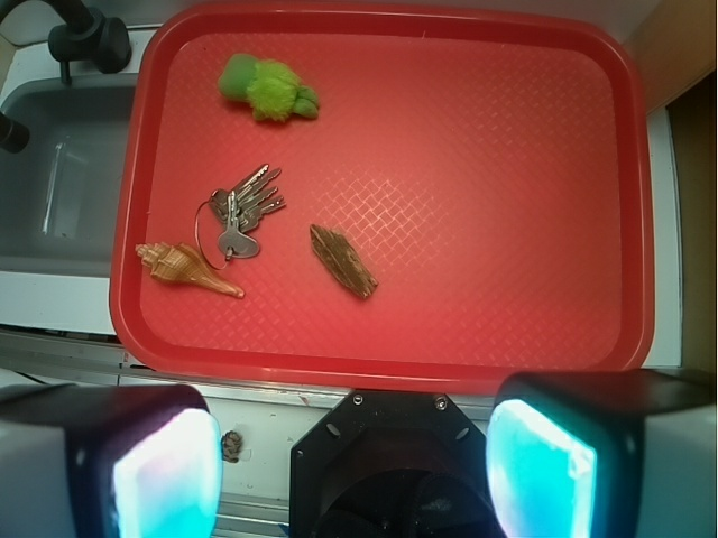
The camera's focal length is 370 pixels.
(1) Range to the point at (93, 364) (cm)? Just the number.
Solution: 30.0
(2) In this picture, how far from the camera is the red tray at (505, 168) (cm)? Just the number.
Solution: 29.3
(3) If you measured straight from the point at (616, 326) to the silver keys at (241, 209) with a ruler, what would you get (cm)? Just the number.
Solution: 30.9
